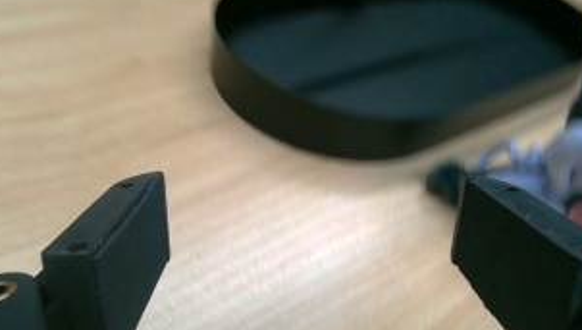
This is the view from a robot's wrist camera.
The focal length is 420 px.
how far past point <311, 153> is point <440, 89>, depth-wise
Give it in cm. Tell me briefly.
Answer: Roughly 5.4 cm farther from the camera.
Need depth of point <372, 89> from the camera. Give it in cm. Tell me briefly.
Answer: That's 24.5 cm.
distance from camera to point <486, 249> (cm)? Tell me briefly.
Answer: I'd say 8.7 cm.
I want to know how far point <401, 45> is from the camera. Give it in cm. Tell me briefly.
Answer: Close to 28.7 cm.
